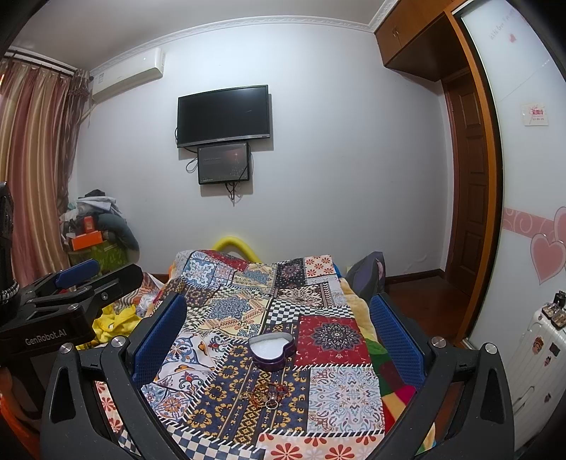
Query: hey which is further back, the surface at [275, 273] or the surface at [170, 96]
Result: The surface at [170, 96].
Query: Estimate the camera's range to the TV at [224, 115]. Answer in meters.
Result: Approximately 1.41 m.
Query: How far away from the viewer does the dark bag at [368, 276] sit in meters?
Result: Approximately 1.48 m.
Query: Give me the range from the camera to the surface at [336, 79]. Answer in meters.
Result: Approximately 1.40 m.
